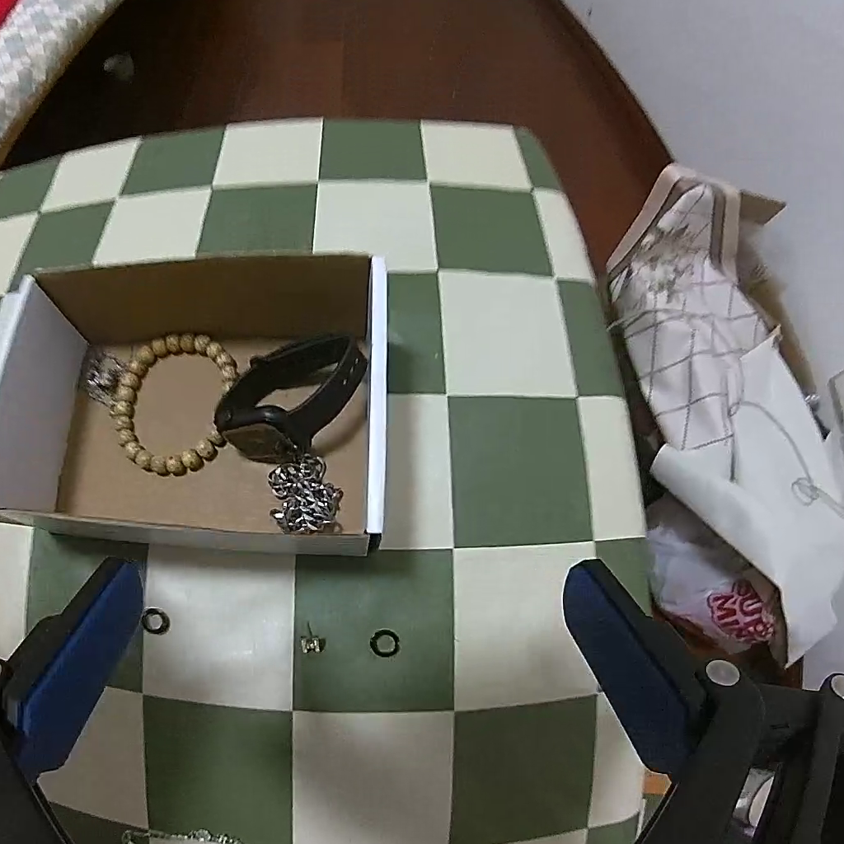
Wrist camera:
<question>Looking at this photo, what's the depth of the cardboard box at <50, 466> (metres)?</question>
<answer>0.242 m</answer>
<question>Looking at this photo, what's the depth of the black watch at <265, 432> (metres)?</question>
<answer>0.229 m</answer>
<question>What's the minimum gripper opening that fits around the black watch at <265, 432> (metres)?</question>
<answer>0.074 m</answer>
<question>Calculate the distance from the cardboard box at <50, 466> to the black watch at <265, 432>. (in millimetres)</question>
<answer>127 mm</answer>
